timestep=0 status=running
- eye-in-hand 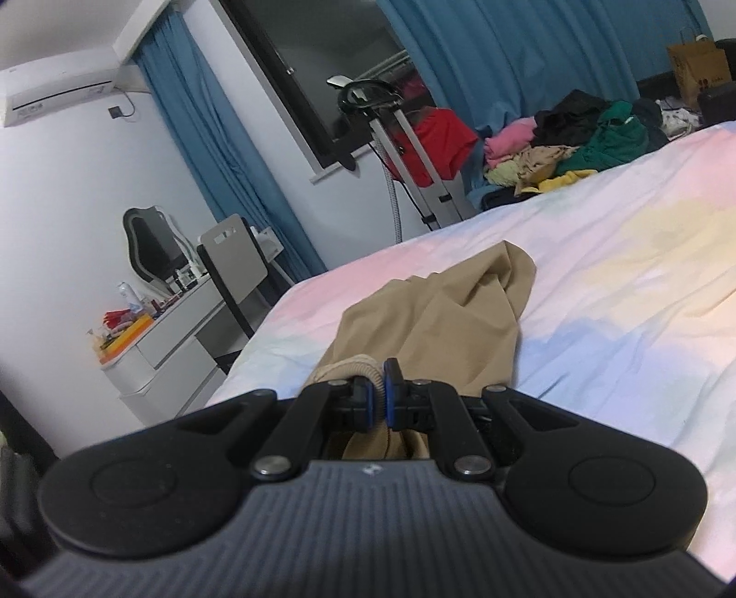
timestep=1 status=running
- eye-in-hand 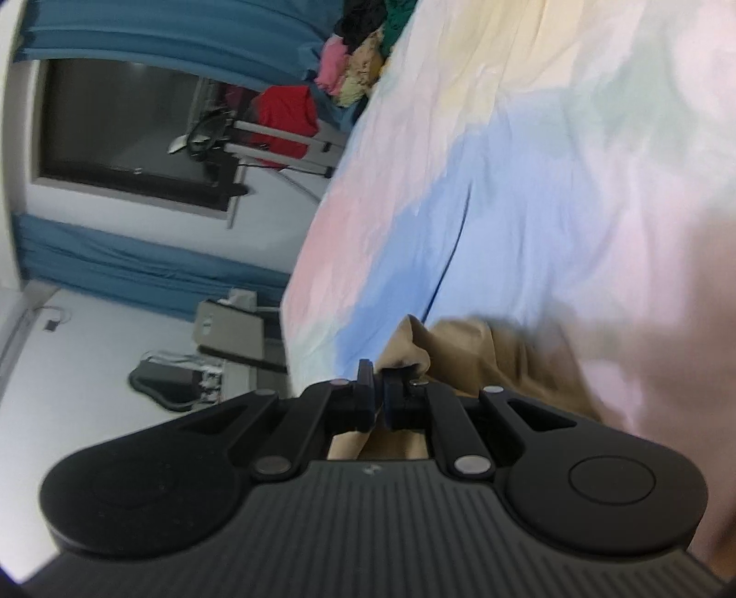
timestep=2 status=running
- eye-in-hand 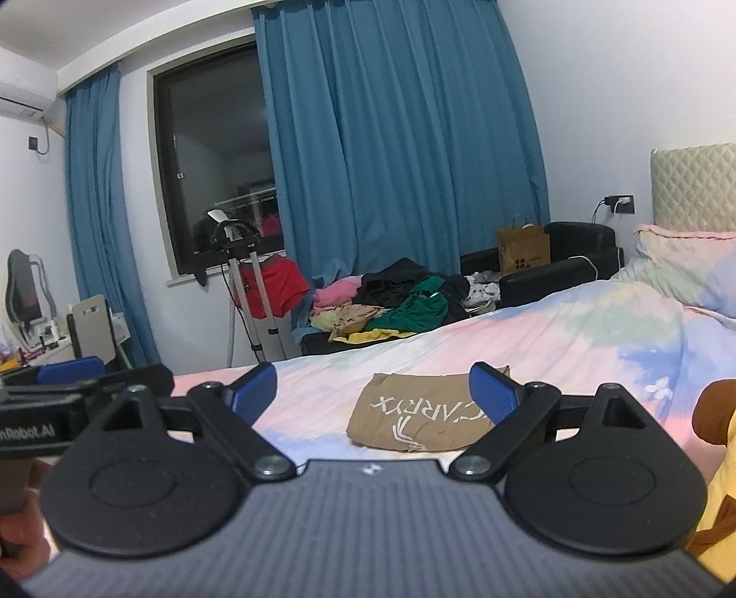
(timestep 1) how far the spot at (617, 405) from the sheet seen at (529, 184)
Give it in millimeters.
187

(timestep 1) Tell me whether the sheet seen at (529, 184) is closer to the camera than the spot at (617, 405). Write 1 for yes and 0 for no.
0

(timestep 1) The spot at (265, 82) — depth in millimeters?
1316

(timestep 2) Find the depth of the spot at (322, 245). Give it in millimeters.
1832

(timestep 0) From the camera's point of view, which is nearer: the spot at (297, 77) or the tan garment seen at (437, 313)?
tan garment seen at (437, 313)

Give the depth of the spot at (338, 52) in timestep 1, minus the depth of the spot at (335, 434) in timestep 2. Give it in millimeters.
609

